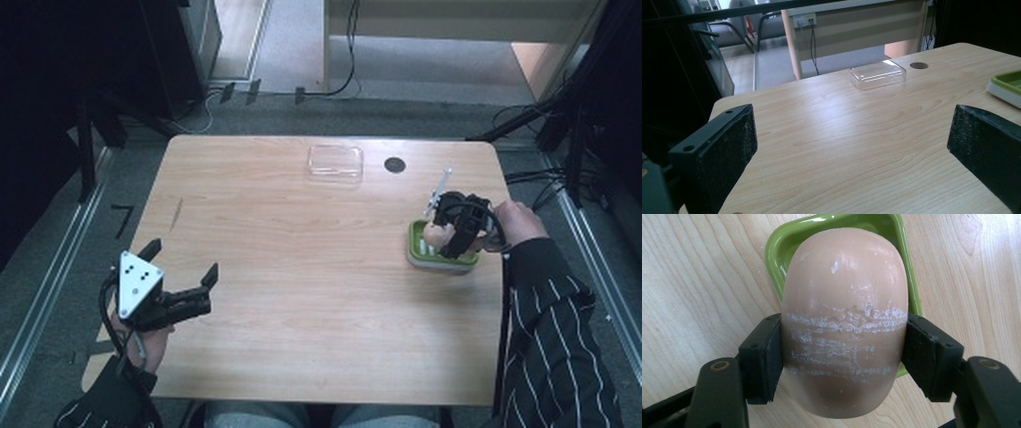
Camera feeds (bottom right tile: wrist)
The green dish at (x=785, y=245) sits 0.121 m from the camera.
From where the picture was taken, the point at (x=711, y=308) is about 0.151 m away.
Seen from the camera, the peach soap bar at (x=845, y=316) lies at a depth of 0.072 m.
